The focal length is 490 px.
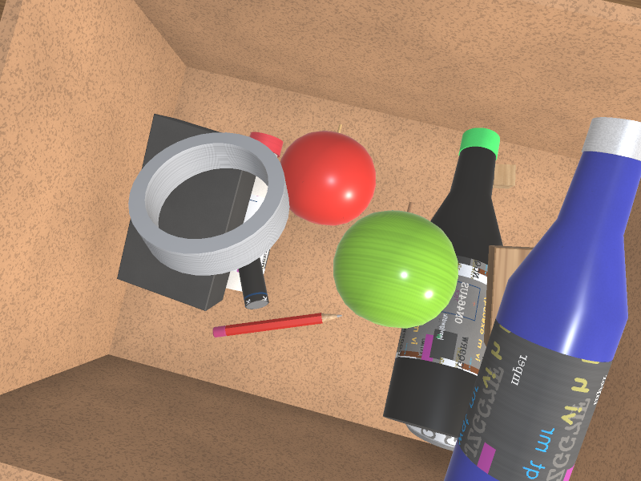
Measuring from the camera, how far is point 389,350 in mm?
449

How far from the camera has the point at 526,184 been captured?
451 millimetres

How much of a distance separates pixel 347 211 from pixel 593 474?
243 millimetres

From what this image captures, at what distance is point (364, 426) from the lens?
0.442m

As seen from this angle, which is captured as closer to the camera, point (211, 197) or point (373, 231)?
point (373, 231)

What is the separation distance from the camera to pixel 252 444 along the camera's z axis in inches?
13.43

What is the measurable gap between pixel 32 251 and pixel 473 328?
11.37 inches

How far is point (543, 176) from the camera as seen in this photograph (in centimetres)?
45.0

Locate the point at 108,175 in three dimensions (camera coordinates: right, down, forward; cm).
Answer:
(-16.4, -5.0, 38.1)

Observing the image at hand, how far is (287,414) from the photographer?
1.389 feet

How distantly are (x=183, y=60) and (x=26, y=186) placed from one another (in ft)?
0.716

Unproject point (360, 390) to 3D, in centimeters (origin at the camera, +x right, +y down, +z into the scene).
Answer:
(3.7, 13.7, 44.9)

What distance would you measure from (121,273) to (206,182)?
100mm

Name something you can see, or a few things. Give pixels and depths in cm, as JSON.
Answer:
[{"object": "pencil", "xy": [272, 324], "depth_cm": 44.7}, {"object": "cube", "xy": [504, 175], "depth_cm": 43.4}, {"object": "bottle", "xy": [556, 325], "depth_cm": 24.1}]

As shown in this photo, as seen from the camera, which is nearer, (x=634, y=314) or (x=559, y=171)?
(x=634, y=314)

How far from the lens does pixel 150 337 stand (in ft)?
1.512

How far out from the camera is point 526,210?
0.449 metres

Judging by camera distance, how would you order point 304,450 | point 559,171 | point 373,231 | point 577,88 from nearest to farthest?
point 373,231
point 577,88
point 304,450
point 559,171
